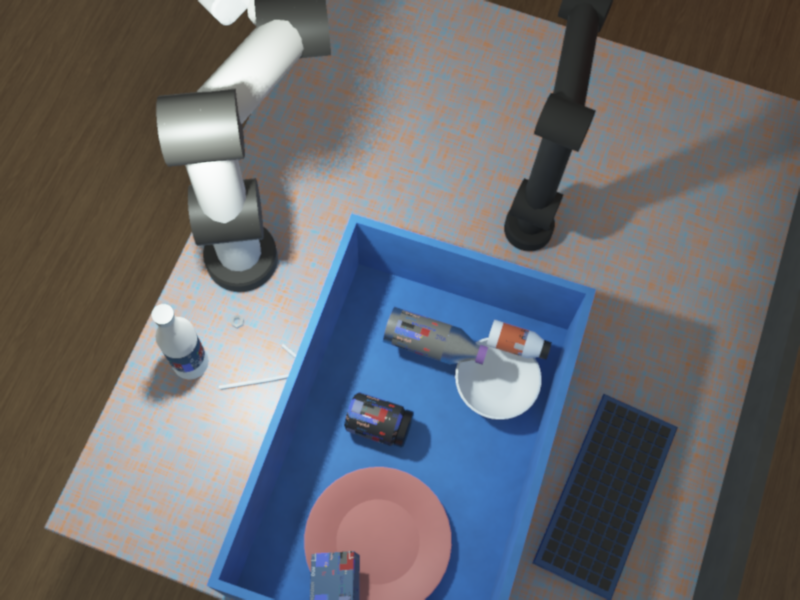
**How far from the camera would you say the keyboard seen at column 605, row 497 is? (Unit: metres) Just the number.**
1.59

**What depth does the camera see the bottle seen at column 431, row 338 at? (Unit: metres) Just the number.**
1.59

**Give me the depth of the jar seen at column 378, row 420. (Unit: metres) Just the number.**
1.57

